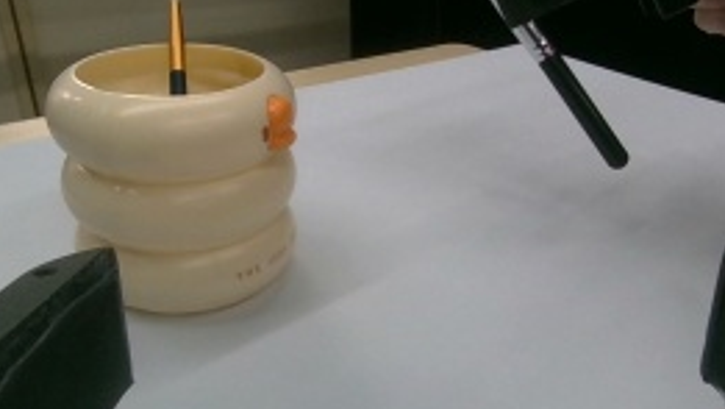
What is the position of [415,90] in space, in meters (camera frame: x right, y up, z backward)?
(0.048, 0.104, -0.559)

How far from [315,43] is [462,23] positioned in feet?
1.876

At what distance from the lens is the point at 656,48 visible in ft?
3.608

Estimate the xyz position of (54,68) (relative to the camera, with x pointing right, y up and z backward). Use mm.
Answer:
(-741, 326, -1444)

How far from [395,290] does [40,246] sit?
184 mm

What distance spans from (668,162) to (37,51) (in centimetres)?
141.4

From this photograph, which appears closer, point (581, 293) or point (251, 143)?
point (251, 143)

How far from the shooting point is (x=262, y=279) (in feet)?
0.888

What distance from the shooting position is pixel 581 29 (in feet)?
4.026

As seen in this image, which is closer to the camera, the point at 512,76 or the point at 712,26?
the point at 712,26

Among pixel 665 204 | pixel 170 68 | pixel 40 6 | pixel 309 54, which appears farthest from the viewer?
pixel 309 54

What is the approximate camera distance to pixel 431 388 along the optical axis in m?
0.237

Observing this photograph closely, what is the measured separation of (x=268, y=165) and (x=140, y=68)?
0.288 feet

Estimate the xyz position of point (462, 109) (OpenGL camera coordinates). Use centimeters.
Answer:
(8.5, 8.0, -52.1)

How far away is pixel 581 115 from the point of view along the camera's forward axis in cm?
32.6

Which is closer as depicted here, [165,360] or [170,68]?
[165,360]

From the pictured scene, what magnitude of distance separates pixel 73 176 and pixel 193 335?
3.22 inches

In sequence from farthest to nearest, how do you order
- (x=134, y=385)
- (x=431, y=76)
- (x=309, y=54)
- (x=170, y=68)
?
(x=309, y=54), (x=431, y=76), (x=170, y=68), (x=134, y=385)

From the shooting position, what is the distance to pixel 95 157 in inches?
8.94

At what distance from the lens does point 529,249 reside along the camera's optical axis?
332 millimetres

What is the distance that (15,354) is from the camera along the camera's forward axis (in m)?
0.065

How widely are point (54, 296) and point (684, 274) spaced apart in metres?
0.322

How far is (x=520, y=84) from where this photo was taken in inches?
23.22
